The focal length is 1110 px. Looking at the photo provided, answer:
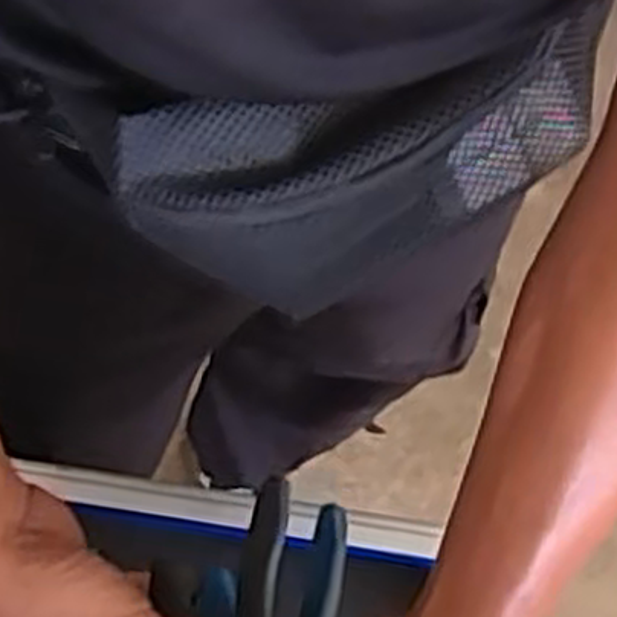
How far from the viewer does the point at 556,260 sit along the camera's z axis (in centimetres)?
40.9

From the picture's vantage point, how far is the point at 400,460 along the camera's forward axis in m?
1.404

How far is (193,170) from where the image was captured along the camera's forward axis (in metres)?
0.438

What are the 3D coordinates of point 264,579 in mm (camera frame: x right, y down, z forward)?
(-21, 122, 536)

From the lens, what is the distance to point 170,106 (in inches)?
16.83

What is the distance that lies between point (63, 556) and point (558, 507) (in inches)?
7.85

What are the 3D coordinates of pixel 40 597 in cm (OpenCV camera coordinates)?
(-10.9, 11.5, 46.3)

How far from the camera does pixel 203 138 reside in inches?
17.02

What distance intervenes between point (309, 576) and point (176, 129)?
248 mm

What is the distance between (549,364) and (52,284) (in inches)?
11.00

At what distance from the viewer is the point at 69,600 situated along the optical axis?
0.468m

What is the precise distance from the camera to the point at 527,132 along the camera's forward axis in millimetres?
488

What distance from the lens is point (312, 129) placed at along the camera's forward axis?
43.9 cm

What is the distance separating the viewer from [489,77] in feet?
1.441

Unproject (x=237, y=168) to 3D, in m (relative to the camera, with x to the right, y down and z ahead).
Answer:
(-0.028, -0.056, 0.441)
